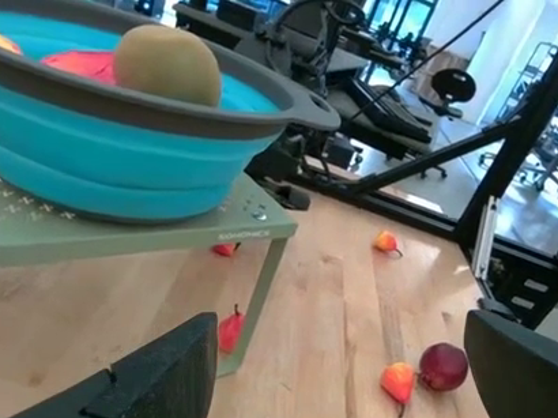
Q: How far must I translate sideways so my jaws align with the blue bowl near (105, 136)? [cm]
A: 9.0 centimetres left
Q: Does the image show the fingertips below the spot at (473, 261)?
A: yes
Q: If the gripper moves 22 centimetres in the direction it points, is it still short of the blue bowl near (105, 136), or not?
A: no
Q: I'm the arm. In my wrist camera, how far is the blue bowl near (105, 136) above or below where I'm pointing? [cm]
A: 3.7 centimetres up
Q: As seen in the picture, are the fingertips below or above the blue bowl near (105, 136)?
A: below
